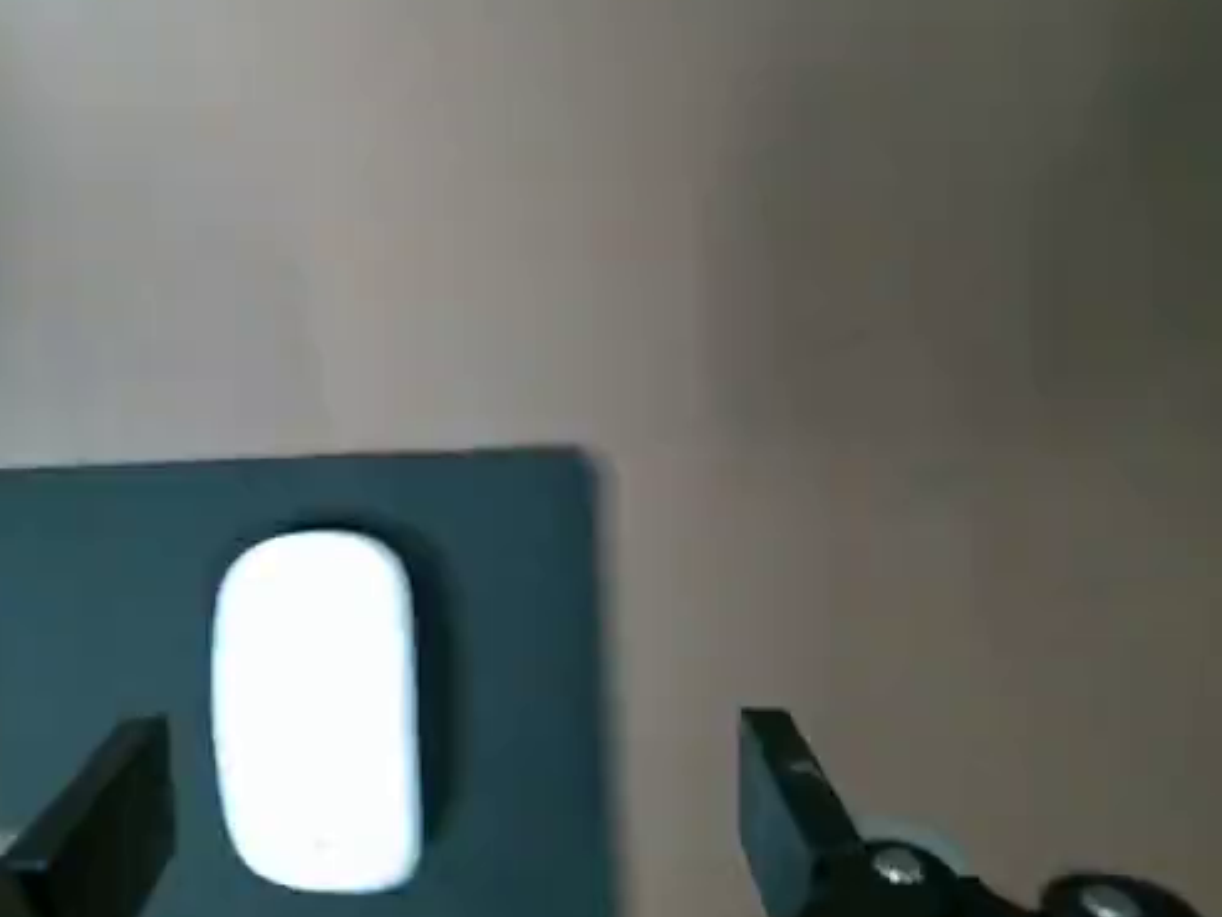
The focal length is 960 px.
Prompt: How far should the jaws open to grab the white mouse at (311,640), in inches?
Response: For the white mouse at (311,640), the width is 2.5 in.

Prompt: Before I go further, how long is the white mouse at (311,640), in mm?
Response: The object referred to as the white mouse at (311,640) is roughly 113 mm long.

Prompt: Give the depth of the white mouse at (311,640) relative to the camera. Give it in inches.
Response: The white mouse at (311,640) appears at a camera distance of 11.5 in.

